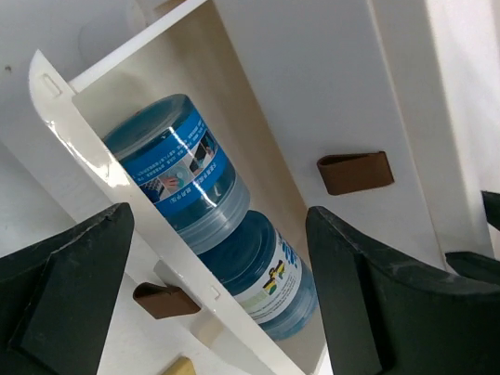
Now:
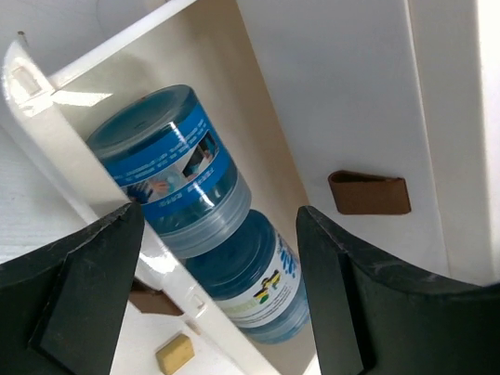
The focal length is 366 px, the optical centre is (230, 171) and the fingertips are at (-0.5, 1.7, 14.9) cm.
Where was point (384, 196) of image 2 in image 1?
[368, 171]
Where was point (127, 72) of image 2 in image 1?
[124, 89]
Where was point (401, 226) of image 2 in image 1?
[387, 198]
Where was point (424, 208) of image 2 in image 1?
[405, 177]
